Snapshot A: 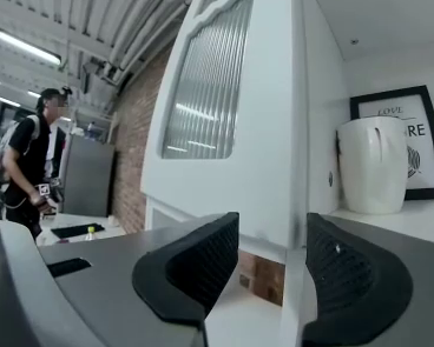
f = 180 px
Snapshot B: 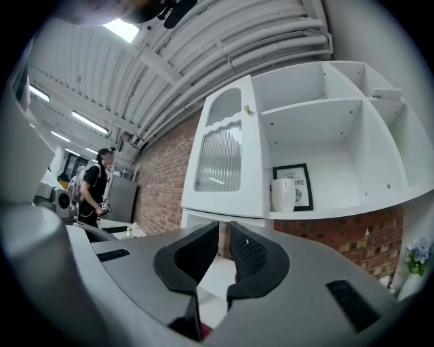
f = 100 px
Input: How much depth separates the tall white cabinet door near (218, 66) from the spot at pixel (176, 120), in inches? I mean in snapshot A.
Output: ~2.7 inches
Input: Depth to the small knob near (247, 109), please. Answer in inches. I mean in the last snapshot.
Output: ~12.0 inches
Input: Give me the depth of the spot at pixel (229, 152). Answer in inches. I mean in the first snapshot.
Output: ~6.4 inches
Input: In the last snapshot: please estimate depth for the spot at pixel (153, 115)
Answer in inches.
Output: ~54.4 inches
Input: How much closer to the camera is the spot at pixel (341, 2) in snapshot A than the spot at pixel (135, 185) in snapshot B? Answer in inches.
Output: 61.5 inches
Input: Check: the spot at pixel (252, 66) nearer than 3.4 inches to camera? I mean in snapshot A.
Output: no
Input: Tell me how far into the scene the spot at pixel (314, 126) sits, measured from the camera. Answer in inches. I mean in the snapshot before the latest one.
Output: ~4.8 inches
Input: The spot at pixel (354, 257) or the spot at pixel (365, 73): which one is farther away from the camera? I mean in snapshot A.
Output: the spot at pixel (365, 73)
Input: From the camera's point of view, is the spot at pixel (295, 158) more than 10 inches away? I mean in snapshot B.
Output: yes
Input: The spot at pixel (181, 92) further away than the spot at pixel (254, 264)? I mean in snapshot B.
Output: yes
